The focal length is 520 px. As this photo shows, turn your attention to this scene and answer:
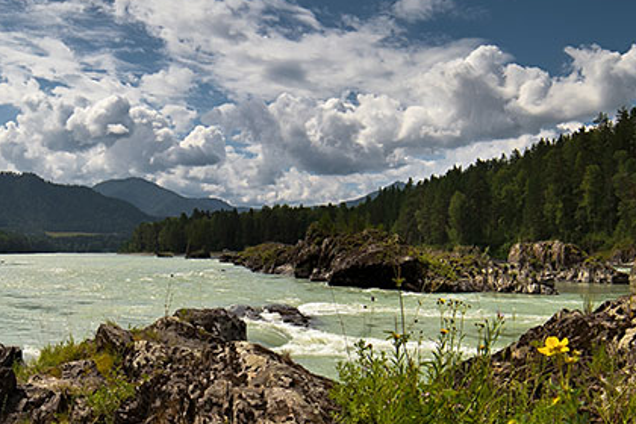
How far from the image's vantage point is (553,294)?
43.1 meters

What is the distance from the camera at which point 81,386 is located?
8918mm

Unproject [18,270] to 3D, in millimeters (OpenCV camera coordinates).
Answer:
(-37517, 7819, 62188)

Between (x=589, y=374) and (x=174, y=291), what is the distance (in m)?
35.5

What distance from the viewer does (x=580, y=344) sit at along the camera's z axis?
7609mm

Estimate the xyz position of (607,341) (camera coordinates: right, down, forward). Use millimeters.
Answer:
(3920, 1851, 7117)

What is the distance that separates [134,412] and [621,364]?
21.1 ft

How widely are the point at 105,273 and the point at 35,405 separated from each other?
5345 cm

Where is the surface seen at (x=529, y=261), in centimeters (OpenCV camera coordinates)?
(2535, 682, 6443)

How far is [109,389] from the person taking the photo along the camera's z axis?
8165 millimetres

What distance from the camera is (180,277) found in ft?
171

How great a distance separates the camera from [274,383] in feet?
20.1

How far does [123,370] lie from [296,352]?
8.32 metres

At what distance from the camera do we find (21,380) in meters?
9.99

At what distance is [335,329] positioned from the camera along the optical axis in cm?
2303

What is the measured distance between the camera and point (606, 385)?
3.51 metres

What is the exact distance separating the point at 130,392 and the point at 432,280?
16.4 feet

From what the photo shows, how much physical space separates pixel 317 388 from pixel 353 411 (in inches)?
58.8
